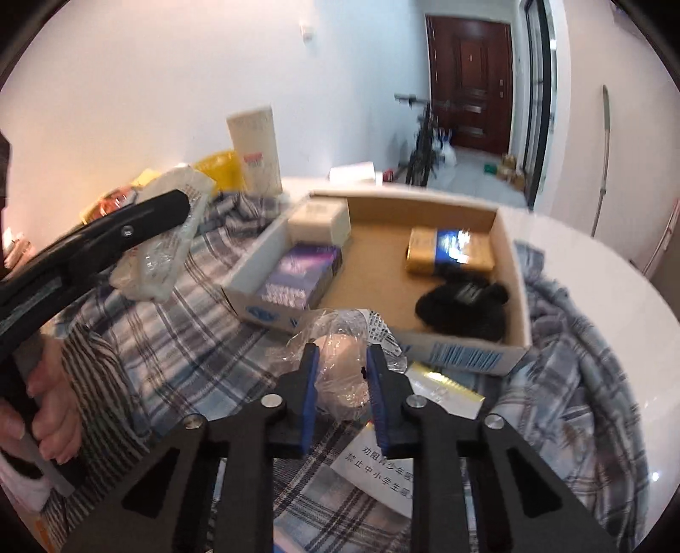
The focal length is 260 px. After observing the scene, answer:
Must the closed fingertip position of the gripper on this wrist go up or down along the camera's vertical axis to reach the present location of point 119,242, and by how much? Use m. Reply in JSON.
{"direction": "up", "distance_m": 0.055}

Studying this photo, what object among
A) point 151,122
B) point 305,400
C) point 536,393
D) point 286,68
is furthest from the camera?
point 286,68

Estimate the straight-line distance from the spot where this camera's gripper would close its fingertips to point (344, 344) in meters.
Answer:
0.007

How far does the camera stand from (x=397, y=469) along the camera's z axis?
113 millimetres

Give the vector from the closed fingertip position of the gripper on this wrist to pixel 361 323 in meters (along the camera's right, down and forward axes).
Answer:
(0.011, -0.015, 0.010)

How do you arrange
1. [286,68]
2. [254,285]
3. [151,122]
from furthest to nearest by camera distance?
[286,68], [151,122], [254,285]

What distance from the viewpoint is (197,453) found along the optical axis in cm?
5.2

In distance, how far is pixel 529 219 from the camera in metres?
0.34

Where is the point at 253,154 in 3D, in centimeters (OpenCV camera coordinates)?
(-14.7, -22.3, 39.2)

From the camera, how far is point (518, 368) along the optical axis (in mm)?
159

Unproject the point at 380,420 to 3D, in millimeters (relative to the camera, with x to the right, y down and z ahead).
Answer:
(13, 44, 76)

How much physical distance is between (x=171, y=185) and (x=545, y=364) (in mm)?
274

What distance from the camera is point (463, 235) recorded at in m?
0.25

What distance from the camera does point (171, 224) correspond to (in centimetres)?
10.8

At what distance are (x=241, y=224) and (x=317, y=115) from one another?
3.722ft

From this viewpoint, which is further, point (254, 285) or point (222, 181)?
point (222, 181)

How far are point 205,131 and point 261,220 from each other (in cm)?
64.7

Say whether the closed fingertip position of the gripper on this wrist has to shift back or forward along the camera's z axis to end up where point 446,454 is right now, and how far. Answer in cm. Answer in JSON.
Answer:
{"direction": "back", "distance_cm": 7.7}

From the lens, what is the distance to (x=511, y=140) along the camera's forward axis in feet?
8.68

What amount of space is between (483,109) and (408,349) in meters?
4.09

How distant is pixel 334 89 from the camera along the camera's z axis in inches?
46.93

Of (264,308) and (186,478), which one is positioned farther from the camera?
(264,308)

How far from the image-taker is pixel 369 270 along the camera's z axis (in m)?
0.26

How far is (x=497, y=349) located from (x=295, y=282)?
170mm

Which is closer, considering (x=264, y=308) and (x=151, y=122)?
(x=264, y=308)

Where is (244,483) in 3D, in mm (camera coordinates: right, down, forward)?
(-22, 46, 44)

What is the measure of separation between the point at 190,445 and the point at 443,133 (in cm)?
317.4
